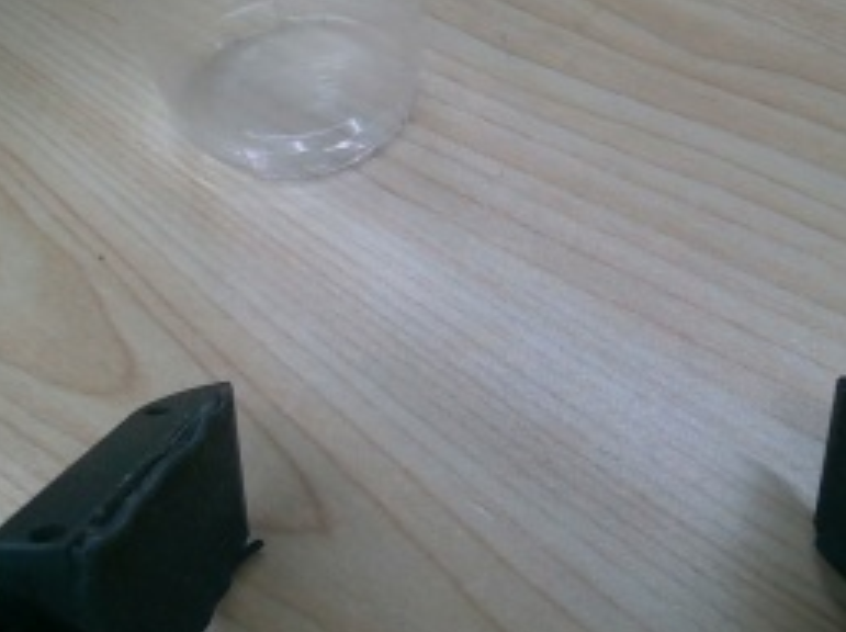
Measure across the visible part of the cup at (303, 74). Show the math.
Actual size: about 5.4 cm
Endpoints: (156, 74), (416, 74)
Apparent size = 416 - 156 = 260 px
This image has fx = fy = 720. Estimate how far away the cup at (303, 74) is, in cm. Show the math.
Distance = focal length * actual size / apparent size = 720 * 5.4 / 260 = 15.0 cm
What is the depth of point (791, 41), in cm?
15.3
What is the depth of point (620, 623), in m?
0.095
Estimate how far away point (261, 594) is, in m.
0.097
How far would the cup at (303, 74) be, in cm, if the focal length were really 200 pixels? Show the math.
Distance = focal length * actual size / apparent size = 200 * 5.4 / 260 = 4.2 cm
